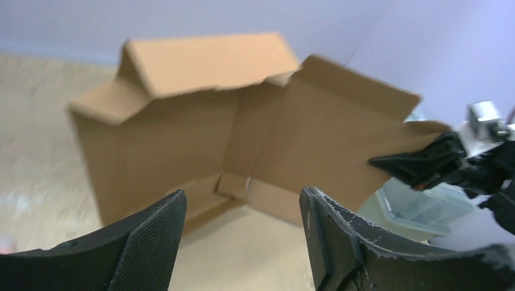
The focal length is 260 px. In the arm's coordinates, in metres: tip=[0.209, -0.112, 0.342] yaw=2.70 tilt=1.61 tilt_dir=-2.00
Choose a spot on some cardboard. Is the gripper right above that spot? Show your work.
Cardboard: pixel (229, 123)
Where the gripper would land: below the image
Offset right in the image ~ 0.029 m
Offset up in the image ~ 0.254 m
Image right, in the arm's axes = (cos(yaw), sin(yaw)) = (cos(2.70), sin(2.70)) = (-0.904, 0.427)
Image up, in the arm's axes = (-sin(yaw), cos(yaw)) = (-0.427, -0.904)
Move = offset right * image right + offset up * image up = 0.029 * (-0.904, 0.427) + 0.254 * (-0.427, -0.904) = (-0.135, -0.217) m
New position = tip + move = (0.209, -0.112) + (-0.135, -0.217) = (0.074, -0.329) m
Distance to move = sqrt((-0.135)**2 + (-0.217)**2) = 0.256 m
Lined up (within 0.02 m)? 0.256 >= 0.02, so no
